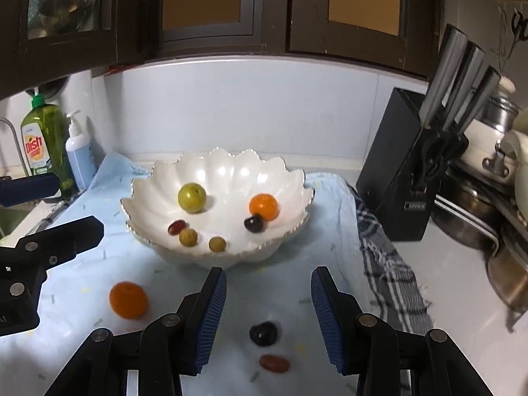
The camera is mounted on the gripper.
Someone says the orange seen at column 127, row 298 is nearer to the camera than the green fruit seen at column 192, row 196. Are they right? yes
If the robot collected items in top-down order as shown in the photo, which of the green fruit seen at column 192, row 196 or the orange seen at column 127, row 298 would be collected earlier? the green fruit
